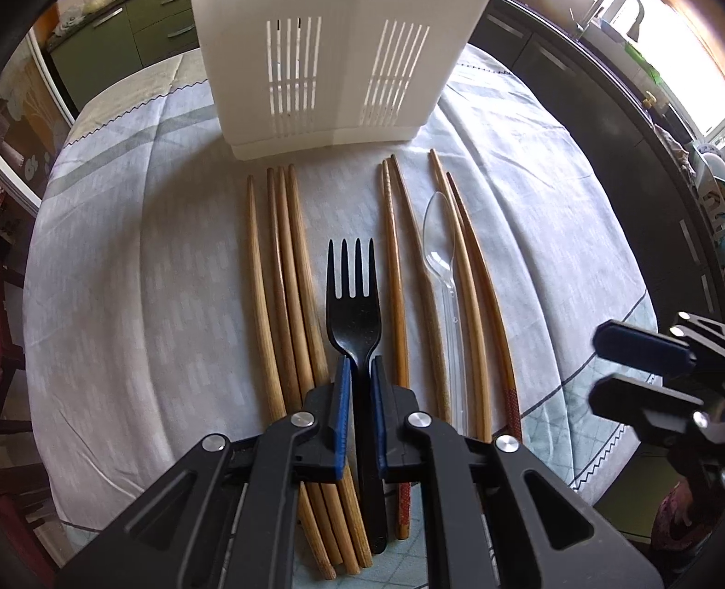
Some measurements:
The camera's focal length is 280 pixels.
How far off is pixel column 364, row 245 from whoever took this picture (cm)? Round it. The camera is 15 centimetres from pixel column 364, row 245.
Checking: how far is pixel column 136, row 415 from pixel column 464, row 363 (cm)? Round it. About 18 centimetres apart.
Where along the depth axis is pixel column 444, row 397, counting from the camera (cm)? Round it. Around 14 centimetres.
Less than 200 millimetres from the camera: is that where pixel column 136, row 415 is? yes
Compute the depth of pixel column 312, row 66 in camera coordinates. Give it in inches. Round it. Maybe 4 inches.
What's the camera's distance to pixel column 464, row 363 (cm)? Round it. That's 14 centimetres.
